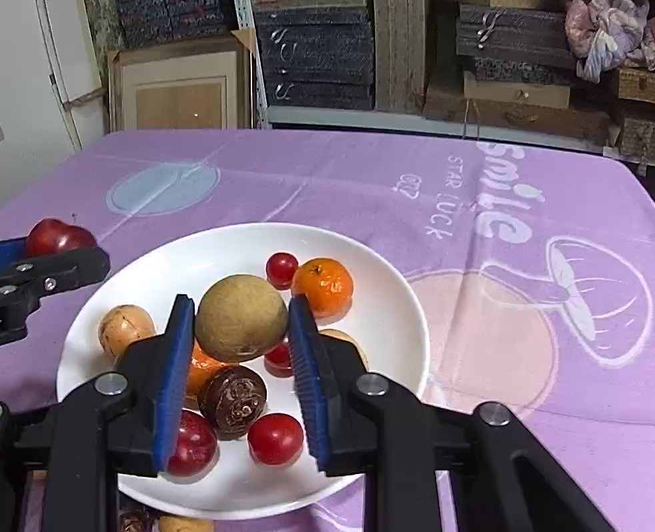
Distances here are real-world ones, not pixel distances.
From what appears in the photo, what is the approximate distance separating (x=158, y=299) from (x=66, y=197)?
329 millimetres

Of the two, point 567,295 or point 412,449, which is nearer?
point 412,449

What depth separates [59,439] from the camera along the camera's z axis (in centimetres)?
5.8

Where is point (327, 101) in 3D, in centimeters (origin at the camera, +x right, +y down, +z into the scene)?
(1.5, -55.8, 132.0)

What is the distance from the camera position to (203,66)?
1.227 metres

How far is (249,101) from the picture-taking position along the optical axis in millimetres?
1250

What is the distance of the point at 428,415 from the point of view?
7.9 centimetres

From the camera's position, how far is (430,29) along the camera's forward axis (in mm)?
1103

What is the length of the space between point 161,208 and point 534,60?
1.114 m

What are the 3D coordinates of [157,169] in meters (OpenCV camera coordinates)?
(-0.253, -0.144, 0.563)

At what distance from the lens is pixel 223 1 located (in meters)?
1.194

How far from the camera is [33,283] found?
0.137m

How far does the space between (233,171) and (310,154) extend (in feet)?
0.370

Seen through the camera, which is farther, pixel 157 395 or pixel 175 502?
pixel 175 502

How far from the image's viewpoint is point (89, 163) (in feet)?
1.982

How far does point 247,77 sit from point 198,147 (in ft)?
2.328

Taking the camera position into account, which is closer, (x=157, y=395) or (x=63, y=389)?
(x=157, y=395)

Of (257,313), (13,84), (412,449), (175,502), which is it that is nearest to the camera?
(412,449)

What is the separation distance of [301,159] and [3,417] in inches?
20.90

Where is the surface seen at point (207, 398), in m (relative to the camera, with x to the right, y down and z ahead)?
(-0.066, 0.078, 0.221)

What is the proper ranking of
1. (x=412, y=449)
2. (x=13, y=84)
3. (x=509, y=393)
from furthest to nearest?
(x=13, y=84), (x=509, y=393), (x=412, y=449)

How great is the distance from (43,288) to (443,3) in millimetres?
1350

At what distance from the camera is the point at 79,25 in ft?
3.830
